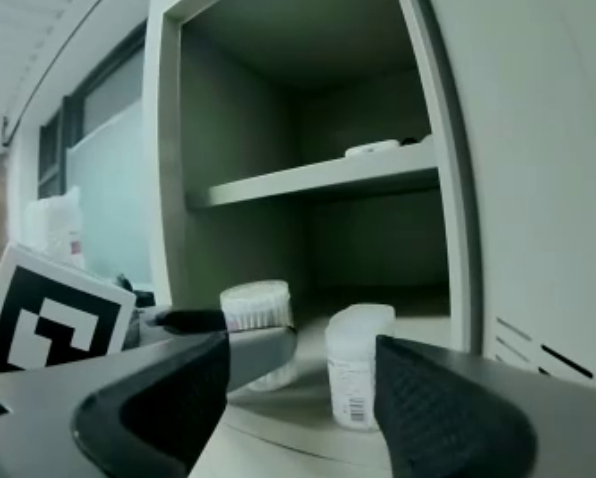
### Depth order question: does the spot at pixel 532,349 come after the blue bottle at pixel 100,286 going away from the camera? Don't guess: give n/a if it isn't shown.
n/a

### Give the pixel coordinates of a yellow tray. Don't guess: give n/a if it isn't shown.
n/a

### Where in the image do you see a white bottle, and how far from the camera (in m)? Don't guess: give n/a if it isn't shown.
355,362, 0.182 metres

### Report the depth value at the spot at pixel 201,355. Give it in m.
approximately 0.066 metres

